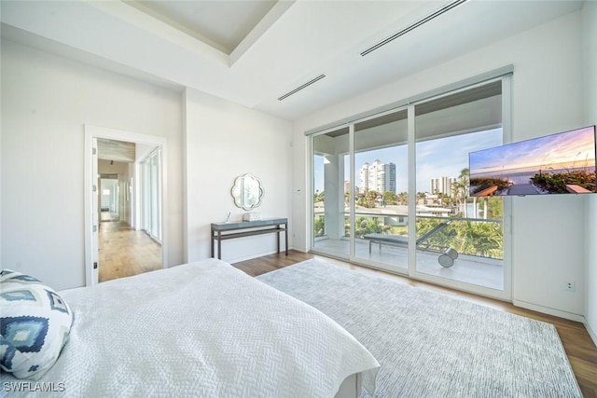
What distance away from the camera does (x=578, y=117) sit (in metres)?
2.17

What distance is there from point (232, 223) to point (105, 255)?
2.93m

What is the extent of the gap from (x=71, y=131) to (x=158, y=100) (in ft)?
4.05

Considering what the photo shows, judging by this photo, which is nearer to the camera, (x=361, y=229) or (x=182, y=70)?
(x=182, y=70)

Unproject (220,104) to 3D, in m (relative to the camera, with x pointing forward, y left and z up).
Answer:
(4.02, 1.44, 1.74)

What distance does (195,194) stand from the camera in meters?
3.76

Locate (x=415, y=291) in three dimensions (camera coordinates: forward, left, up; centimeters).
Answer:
(280, -151, -119)

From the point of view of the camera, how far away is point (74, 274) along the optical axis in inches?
113

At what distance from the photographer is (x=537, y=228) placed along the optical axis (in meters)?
2.37

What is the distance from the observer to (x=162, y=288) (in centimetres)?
151

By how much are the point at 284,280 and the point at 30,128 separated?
3698 mm

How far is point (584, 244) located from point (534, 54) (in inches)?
81.2

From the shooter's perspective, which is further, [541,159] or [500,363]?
[541,159]

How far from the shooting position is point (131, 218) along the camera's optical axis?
28.1 ft

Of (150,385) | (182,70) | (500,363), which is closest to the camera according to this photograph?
(150,385)

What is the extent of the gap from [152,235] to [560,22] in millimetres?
8466

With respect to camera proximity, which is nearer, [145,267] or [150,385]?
[150,385]

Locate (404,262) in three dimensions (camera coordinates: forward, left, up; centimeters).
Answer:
(357, -174, -104)

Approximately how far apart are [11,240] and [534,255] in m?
5.91

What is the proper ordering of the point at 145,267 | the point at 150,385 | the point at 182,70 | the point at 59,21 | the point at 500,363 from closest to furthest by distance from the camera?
the point at 150,385 < the point at 500,363 < the point at 59,21 < the point at 182,70 < the point at 145,267

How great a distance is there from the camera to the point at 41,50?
8.80 feet

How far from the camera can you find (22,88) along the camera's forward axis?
2566mm

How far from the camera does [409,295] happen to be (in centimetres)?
267
